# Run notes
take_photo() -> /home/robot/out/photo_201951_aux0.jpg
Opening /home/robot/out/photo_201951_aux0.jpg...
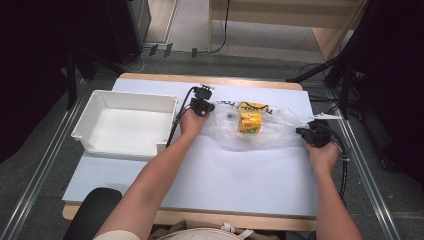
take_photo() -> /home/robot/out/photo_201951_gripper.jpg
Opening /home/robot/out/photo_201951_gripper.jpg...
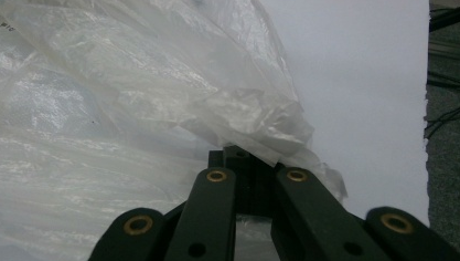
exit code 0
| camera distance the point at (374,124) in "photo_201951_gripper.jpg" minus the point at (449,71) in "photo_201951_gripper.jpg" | -83.0 centimetres |
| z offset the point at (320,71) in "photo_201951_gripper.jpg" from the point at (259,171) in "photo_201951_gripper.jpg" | 5.9 centimetres |
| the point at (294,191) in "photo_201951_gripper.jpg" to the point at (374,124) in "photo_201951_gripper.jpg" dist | 9.5 centimetres |
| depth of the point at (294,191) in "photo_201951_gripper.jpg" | 6.8 centimetres |
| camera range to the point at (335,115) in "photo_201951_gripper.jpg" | 13.8 centimetres |
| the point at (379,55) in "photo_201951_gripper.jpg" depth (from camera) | 14.1 centimetres |
